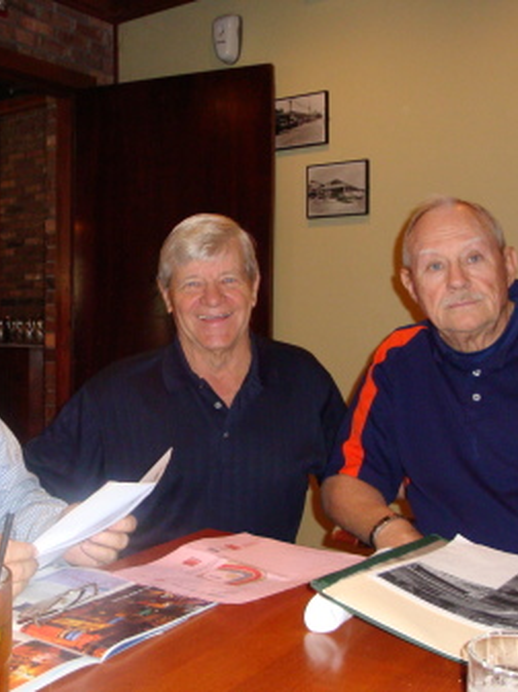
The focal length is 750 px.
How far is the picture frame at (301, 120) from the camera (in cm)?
354.3
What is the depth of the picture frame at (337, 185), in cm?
343.0
